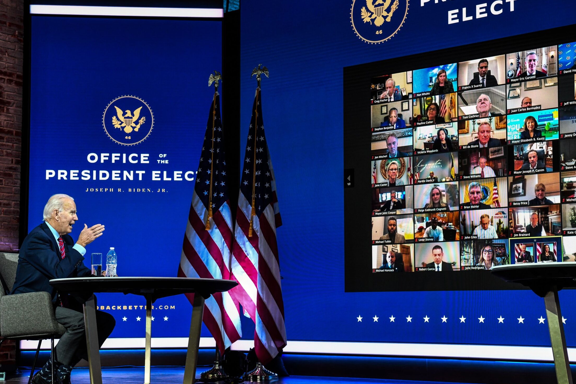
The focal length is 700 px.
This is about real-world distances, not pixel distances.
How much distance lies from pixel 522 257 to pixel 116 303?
3.77 m

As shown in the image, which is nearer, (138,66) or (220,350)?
(220,350)

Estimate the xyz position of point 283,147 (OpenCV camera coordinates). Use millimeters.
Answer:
(-45, -421, 6586)

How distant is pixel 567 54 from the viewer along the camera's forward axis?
5.31 m

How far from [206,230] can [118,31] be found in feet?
8.27

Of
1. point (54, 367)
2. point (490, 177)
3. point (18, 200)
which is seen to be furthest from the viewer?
point (18, 200)

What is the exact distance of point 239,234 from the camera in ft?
19.6

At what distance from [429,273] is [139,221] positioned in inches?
114

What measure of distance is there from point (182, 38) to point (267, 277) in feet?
9.28

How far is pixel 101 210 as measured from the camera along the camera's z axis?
686cm

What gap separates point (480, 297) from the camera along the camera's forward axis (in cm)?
548

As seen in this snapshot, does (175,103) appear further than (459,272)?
Yes

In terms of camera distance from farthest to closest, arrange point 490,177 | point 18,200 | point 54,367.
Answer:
point 18,200 → point 490,177 → point 54,367

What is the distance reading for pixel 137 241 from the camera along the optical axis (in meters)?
6.86

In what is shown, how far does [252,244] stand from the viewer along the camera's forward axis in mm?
5910

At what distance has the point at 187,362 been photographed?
4.39m

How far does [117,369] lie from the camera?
21.6 ft

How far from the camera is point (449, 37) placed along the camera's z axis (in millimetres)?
5858

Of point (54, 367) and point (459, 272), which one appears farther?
point (459, 272)

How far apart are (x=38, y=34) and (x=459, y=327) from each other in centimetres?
492

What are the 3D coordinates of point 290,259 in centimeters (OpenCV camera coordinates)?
(2, 62, 645)

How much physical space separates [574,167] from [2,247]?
5.10 metres

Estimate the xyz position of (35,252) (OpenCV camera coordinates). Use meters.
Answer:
(-1.63, 0.39, 4.49)
